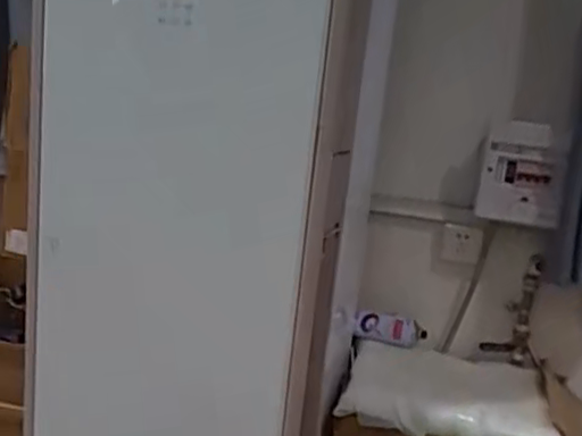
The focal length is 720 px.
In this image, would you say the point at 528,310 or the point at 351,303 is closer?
the point at 528,310

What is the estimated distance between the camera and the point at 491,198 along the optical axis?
4.880 feet

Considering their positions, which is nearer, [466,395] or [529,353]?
[466,395]

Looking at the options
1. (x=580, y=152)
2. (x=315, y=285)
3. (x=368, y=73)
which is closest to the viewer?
(x=315, y=285)

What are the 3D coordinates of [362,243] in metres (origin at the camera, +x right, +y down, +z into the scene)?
(0.159, 0.057, 1.621)

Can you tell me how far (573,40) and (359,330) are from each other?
75.0cm

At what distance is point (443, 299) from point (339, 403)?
0.415 meters

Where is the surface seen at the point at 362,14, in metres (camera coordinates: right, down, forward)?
(0.122, -0.351, 1.243)

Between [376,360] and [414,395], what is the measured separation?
133 millimetres

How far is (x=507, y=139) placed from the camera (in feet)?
4.784

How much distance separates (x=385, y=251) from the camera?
164.6 centimetres

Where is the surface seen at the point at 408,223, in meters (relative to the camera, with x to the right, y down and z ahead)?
(0.258, 0.011, 1.586)

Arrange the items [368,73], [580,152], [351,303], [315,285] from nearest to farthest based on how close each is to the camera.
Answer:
1. [315,285]
2. [580,152]
3. [368,73]
4. [351,303]

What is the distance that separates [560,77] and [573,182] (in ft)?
0.739

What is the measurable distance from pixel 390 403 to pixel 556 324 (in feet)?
1.325

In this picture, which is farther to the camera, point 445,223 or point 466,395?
point 445,223

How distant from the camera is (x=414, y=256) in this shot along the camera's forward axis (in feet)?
5.367

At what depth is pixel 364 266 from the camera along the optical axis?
167.5cm

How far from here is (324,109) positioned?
126.6 cm

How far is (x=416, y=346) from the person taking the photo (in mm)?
1601

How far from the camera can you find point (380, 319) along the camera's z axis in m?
1.620

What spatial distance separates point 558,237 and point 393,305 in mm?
423

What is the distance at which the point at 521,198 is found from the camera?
145.7 centimetres
